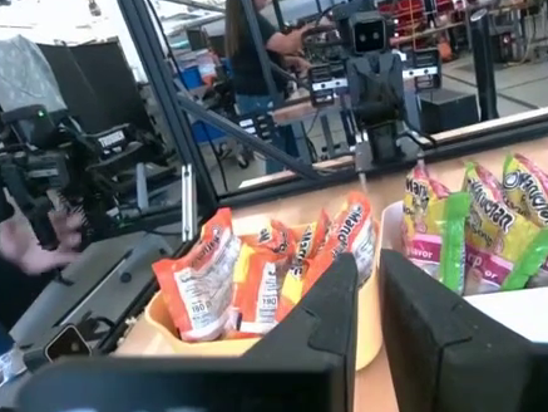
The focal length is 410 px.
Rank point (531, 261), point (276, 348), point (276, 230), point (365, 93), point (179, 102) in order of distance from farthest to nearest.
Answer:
point (179, 102) → point (365, 93) → point (276, 230) → point (531, 261) → point (276, 348)

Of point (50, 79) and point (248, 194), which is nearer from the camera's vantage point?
point (248, 194)

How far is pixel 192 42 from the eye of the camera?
12.916 feet

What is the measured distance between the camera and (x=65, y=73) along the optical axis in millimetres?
3456

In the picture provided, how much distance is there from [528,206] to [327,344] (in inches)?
11.87

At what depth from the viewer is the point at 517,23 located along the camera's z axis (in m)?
4.231

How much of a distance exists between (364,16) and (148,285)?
47.6 centimetres

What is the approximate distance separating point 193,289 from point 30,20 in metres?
3.906

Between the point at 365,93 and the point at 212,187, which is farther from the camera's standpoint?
the point at 212,187

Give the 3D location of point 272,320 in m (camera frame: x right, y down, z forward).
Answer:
(0.000, 0.092, 0.334)

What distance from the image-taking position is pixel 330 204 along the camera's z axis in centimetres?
68.1

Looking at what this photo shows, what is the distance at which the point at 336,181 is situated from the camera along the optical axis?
2.491 ft

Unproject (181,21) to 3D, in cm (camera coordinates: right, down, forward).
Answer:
(-84.1, -169.2, 390.6)

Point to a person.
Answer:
(250, 45)

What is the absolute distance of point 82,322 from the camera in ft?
1.548

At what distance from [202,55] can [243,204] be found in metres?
3.489

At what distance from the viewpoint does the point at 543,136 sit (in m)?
0.649

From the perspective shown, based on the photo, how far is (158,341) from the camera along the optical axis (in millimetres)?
466
